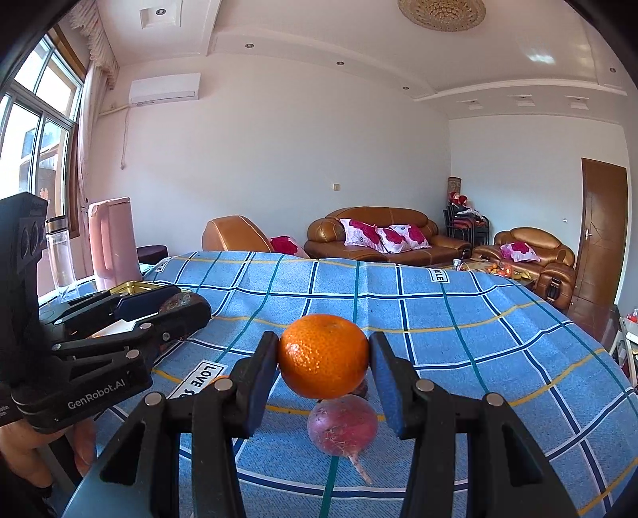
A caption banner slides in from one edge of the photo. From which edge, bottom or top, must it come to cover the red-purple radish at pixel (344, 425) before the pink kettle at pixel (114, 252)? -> bottom
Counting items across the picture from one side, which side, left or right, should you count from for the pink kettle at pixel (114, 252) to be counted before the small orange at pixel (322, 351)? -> left
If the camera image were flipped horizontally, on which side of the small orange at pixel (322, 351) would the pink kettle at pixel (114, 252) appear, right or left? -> right
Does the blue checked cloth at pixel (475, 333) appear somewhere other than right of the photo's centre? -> no
